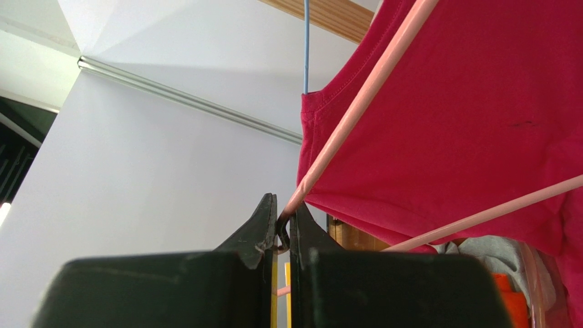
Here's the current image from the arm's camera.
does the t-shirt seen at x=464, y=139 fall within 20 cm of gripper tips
nope

